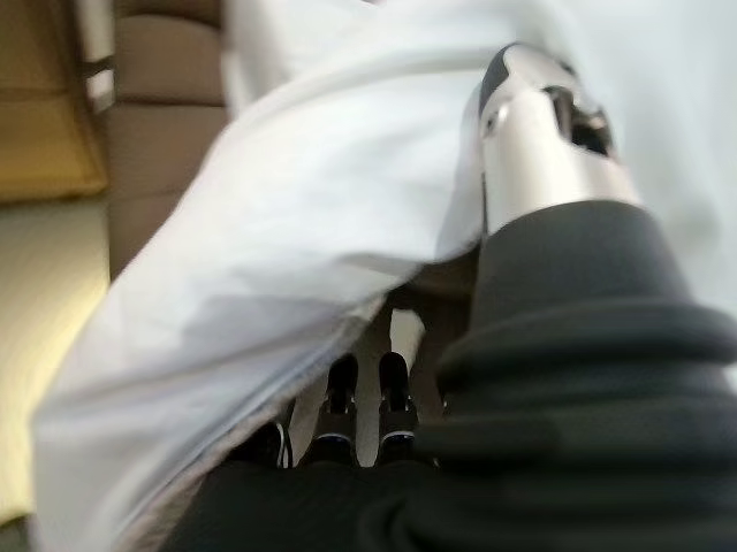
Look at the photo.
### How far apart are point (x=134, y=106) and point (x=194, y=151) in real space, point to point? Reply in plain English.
I get 13.4 cm.

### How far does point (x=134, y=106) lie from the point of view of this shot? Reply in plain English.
It's about 51.9 cm away.

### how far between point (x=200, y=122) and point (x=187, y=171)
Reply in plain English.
The distance is about 9.1 cm.

